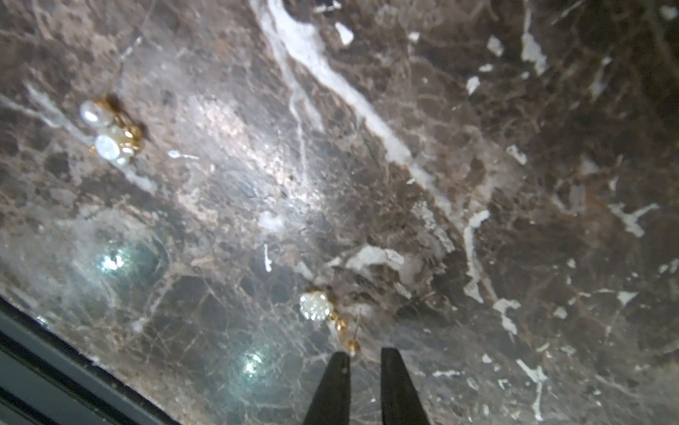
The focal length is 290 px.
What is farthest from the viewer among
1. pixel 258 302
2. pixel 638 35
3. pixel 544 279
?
pixel 258 302

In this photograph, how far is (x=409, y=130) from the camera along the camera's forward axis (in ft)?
0.28

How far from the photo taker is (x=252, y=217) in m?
0.10

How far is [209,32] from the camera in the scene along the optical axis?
3.38 inches

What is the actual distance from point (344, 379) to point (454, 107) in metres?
0.08

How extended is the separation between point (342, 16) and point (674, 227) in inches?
4.67

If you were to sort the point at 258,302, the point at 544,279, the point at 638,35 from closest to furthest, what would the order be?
the point at 638,35 < the point at 544,279 < the point at 258,302

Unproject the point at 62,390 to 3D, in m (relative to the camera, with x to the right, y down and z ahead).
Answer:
(-0.123, 0.074, 0.145)

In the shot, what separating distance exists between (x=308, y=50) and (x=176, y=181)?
0.199 ft

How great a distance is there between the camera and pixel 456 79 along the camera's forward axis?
0.08 metres

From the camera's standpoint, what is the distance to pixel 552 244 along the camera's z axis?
0.09 meters

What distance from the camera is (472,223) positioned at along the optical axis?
0.09m

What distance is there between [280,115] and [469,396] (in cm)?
12.2

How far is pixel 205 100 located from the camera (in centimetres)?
9.3

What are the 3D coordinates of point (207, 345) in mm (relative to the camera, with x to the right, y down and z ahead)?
(-53, 50, 126)

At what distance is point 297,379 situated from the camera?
125mm

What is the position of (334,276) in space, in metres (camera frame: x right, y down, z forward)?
(-0.001, 0.021, 0.106)

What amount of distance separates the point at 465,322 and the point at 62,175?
5.92 inches

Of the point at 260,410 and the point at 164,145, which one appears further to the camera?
the point at 260,410

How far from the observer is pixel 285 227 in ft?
0.34

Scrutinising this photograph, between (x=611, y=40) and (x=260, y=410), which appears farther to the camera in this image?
(x=260, y=410)

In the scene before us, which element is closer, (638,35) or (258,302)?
(638,35)

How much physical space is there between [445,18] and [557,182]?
57 mm
